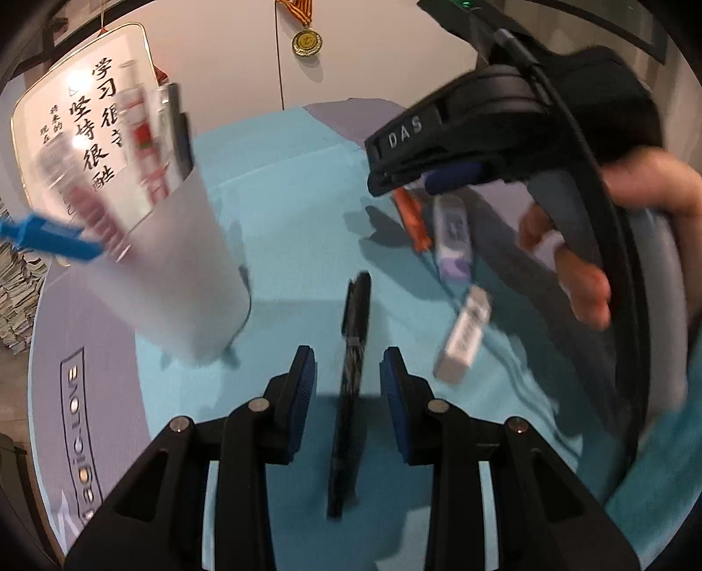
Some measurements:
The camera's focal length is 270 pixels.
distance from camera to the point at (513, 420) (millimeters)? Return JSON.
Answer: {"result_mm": 66}
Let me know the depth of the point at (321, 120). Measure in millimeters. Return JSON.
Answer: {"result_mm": 323}
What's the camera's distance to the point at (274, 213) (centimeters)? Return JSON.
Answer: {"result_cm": 20.4}
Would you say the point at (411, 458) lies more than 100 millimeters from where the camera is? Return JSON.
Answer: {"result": false}
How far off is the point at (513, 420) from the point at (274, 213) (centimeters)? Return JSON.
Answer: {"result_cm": 20.5}
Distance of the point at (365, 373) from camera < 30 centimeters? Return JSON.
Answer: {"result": true}
